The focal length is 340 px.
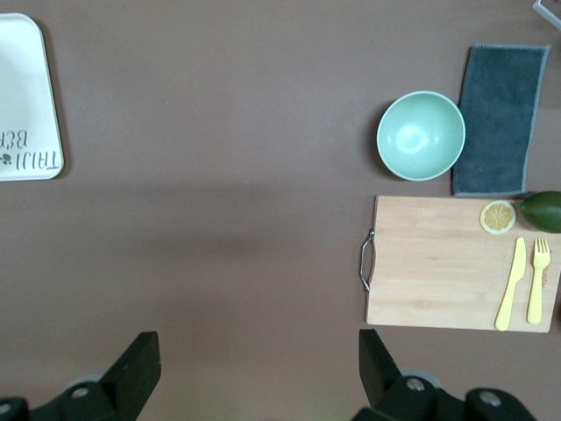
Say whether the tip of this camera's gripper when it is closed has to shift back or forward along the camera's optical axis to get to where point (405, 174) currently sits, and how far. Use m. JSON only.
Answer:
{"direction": "forward", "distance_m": 0.373}

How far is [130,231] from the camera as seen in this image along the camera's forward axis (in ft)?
2.016

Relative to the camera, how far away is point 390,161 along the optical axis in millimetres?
541

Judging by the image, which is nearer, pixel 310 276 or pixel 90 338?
pixel 310 276

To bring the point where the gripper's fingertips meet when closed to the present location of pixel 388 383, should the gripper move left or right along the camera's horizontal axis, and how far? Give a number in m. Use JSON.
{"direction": "right", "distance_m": 0.046}

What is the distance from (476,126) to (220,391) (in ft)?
2.211

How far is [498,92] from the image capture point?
542mm

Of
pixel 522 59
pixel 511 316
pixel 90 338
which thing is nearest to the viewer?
pixel 522 59

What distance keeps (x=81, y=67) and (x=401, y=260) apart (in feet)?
2.091

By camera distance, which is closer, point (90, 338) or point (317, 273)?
point (317, 273)

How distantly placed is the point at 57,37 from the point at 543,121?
81.7 cm

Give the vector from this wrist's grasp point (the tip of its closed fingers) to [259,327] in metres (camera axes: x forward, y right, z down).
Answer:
(0.475, -0.032, 0.158)

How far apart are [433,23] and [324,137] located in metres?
0.244

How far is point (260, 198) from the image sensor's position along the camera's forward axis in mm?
595

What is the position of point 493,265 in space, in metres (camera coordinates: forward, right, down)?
(0.589, 0.369, 0.094)

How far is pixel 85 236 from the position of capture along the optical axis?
0.619 metres

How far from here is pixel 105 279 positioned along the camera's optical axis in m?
0.634

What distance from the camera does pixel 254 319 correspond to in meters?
0.636

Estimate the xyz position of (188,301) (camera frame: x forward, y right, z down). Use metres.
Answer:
(0.635, -0.177, 0.168)

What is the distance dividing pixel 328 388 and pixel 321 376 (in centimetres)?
2.9

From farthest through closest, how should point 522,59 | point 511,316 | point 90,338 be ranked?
1. point 90,338
2. point 511,316
3. point 522,59

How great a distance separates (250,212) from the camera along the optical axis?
0.600 m

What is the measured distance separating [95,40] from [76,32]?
32 millimetres

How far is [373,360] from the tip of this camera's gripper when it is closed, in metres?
0.061

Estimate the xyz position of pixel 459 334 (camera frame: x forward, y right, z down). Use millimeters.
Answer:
(621, 327, 226)

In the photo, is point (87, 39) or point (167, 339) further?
point (167, 339)

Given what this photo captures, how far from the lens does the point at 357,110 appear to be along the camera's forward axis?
560mm
